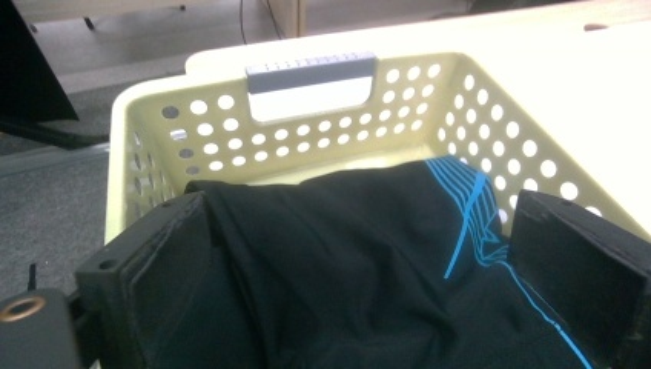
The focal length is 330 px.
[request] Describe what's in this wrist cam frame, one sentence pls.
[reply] Gripper jaws are positioned over a plastic laundry-style basket holding dark fabric with blue stripes, with a pale surface and grey floor around it.
[request] As seen in the photo, which lies farther from the camera: the surface at column 39, row 188 or the black garment at column 361, row 269?
[reply] The surface at column 39, row 188
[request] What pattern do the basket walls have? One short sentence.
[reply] They have rows of round holes.
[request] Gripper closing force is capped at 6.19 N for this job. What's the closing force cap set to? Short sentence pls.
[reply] The closing force cap is 6.19 N.
[request] Is the surface at column 264, row 93 more distant from the camera than 0.1 metres? (Y/N)
[reply] Y
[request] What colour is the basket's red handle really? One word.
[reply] Grey
